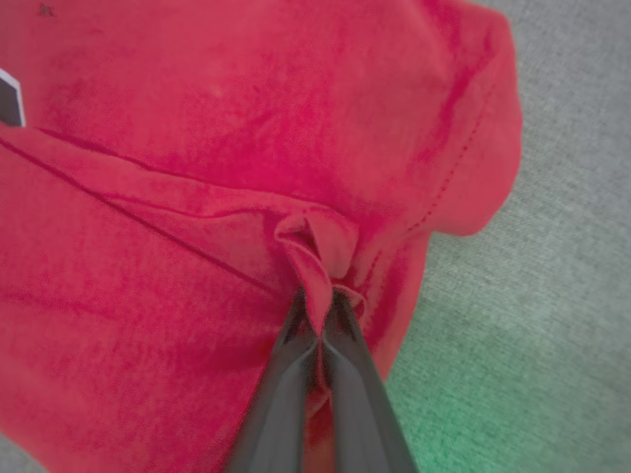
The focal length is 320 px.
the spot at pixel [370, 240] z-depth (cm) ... 9.4
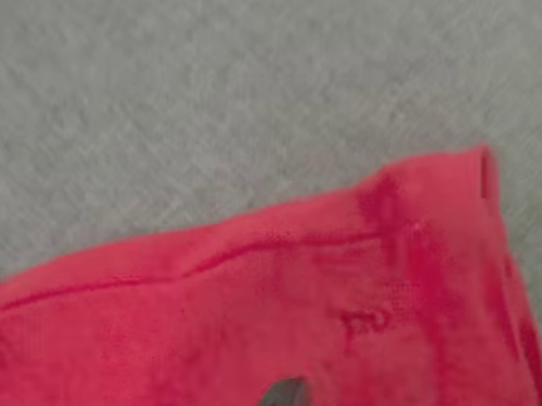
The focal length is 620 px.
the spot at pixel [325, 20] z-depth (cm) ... 13.4
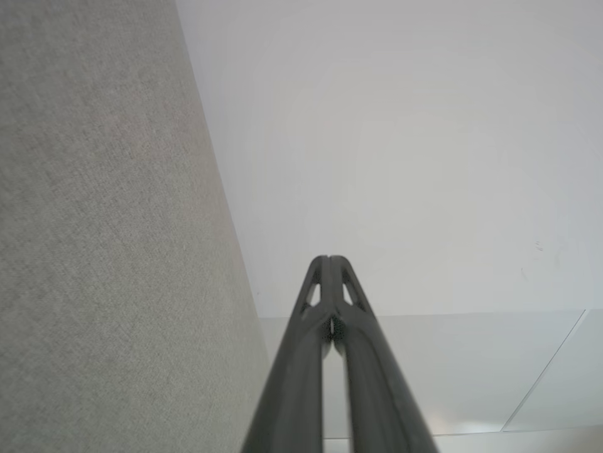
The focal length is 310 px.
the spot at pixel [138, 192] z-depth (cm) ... 21.7
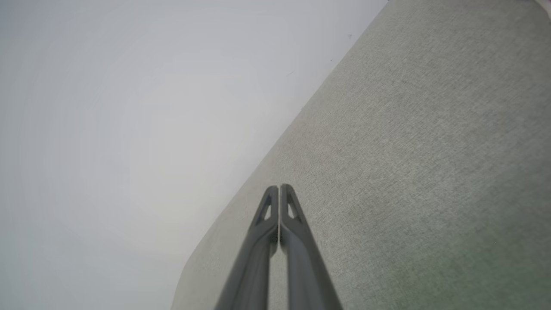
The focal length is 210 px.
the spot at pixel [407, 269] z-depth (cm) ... 13.1
